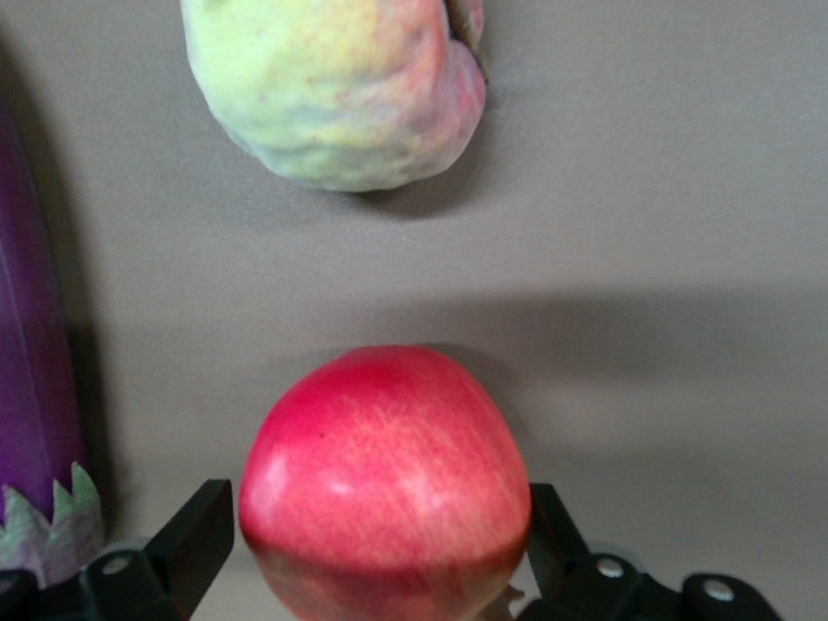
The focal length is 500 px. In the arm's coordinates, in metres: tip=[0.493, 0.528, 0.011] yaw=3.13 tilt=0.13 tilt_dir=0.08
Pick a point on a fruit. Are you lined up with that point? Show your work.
Fruit: pixel (383, 503)
Going straight down, the gripper lands at: (384, 494)
Error right in the picture ≈ 0.010 m
Error up in the picture ≈ 0.025 m
Picture right, in the arm's axes = (cos(yaw), sin(yaw)) = (cos(3.13), sin(3.13)) = (-1.000, 0.012)
Picture up, in the arm's axes = (-sin(yaw), cos(yaw)) = (-0.012, -1.000)
Move = error right * picture right + error up * picture up = 0.010 * (-1.000, 0.012) + 0.025 * (-0.012, -1.000) = (-0.010, -0.025) m
New position = tip + move = (0.493, 0.528) + (-0.010, -0.025) = (0.483, 0.503) m
Distance to move = sqrt((-0.010)^2 + (-0.025)^2) = 0.027 m
Lined up (within 0.02 m)? 0.027 >= 0.02, so no
